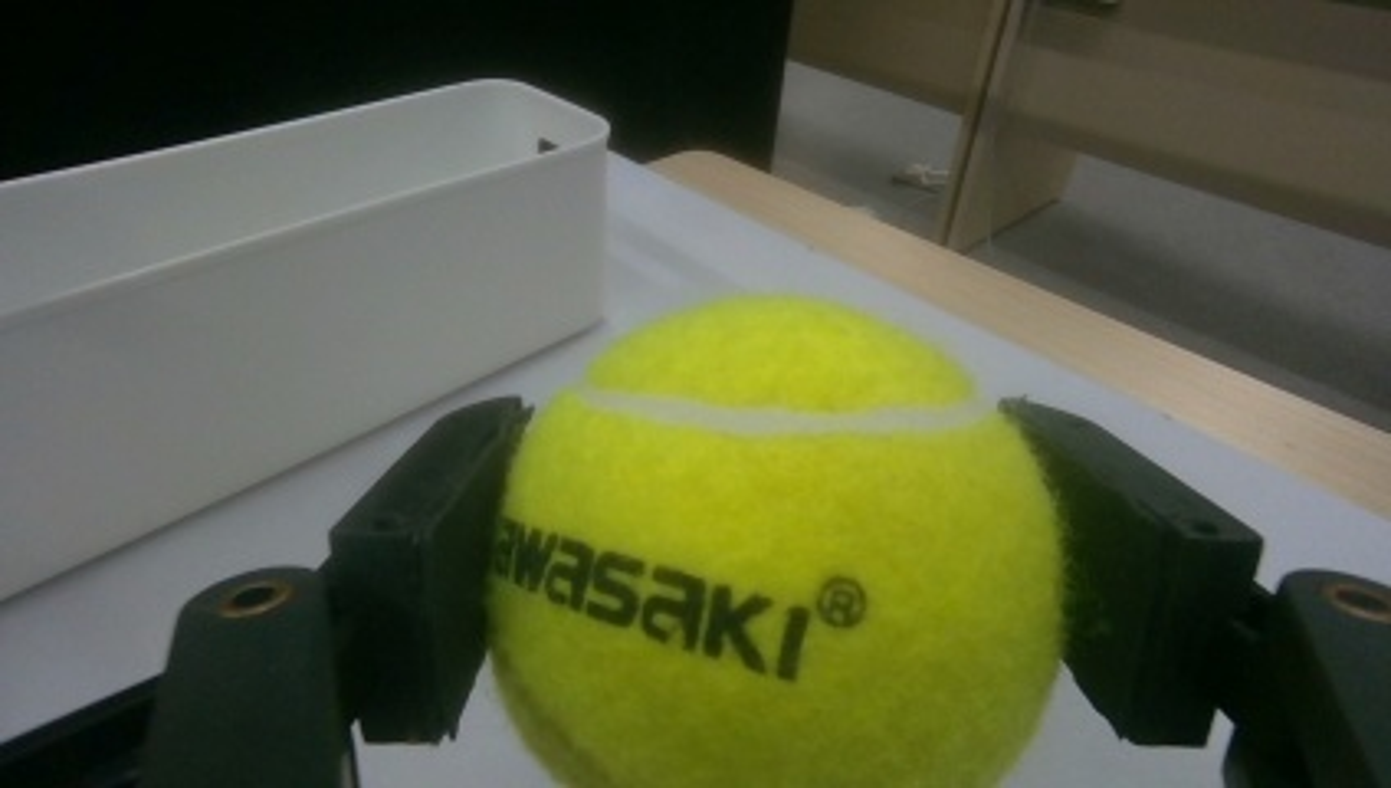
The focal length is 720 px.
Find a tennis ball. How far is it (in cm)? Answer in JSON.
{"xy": [775, 576], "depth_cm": 6.5}
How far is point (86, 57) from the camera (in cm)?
85.2
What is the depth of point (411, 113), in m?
0.323
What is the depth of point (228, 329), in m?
0.227
